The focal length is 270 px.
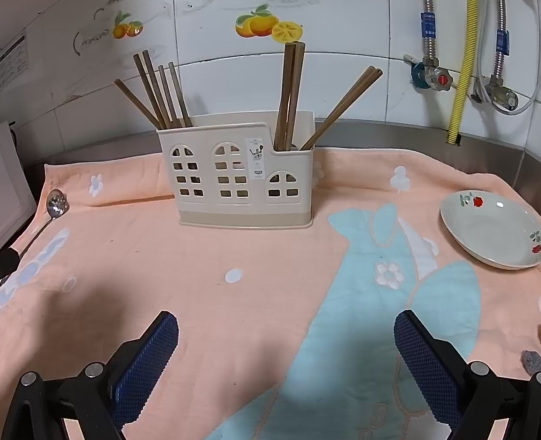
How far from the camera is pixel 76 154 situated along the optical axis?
1.463 ft

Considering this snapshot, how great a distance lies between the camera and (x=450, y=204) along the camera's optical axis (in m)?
0.34

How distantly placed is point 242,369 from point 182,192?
0.797ft

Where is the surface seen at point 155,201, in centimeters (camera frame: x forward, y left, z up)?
(44.3, 20.2, 3.4)

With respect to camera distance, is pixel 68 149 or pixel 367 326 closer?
pixel 367 326

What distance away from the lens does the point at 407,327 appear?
0.09 metres

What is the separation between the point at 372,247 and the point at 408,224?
0.08 metres

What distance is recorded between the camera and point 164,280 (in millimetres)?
289

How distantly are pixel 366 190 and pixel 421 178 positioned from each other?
0.10 metres

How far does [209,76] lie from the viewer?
379 millimetres

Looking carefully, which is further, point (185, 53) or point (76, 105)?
point (76, 105)

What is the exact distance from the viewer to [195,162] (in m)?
0.32

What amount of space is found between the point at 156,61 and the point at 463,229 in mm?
544

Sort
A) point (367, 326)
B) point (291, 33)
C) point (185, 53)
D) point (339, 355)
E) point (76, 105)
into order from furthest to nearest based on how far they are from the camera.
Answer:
point (76, 105), point (185, 53), point (291, 33), point (367, 326), point (339, 355)

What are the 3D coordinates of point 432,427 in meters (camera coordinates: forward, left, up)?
(0.129, -0.121, -0.155)

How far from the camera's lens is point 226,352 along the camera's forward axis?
21.1 cm

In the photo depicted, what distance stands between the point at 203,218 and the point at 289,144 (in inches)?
6.26

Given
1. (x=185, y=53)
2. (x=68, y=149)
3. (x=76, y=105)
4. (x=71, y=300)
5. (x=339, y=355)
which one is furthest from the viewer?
(x=68, y=149)

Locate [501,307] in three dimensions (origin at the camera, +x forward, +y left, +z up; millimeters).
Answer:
(201, -251, -91)

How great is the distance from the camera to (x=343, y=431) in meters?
0.14

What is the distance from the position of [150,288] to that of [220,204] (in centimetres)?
13.8

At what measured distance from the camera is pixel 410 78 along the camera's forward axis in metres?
0.34

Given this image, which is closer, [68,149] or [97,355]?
[97,355]
